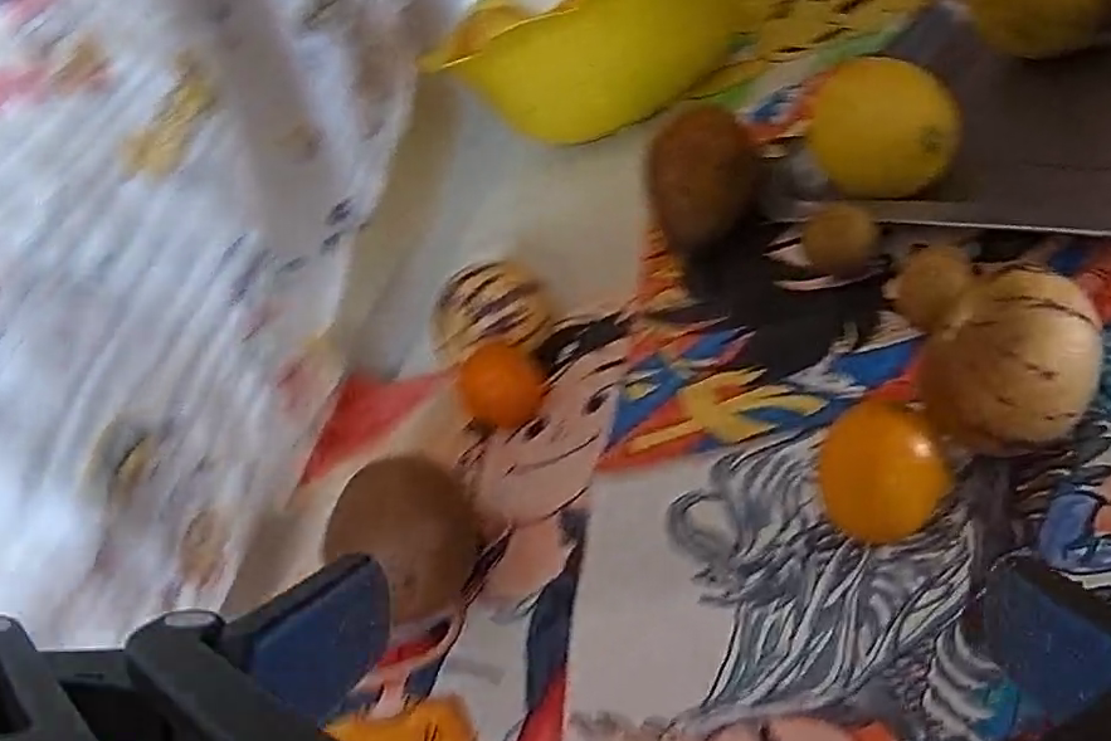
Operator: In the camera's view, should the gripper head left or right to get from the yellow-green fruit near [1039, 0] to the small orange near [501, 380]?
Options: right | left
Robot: left
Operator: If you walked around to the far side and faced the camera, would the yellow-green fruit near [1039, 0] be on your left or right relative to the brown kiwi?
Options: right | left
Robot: left
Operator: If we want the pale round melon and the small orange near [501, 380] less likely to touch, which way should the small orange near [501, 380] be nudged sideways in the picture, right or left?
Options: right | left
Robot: left
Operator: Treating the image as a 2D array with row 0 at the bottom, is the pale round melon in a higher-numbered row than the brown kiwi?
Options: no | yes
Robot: yes
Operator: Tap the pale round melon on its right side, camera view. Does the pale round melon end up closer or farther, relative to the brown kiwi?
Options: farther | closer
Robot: closer
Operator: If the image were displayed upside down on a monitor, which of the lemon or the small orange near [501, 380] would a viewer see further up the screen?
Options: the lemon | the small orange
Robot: the small orange
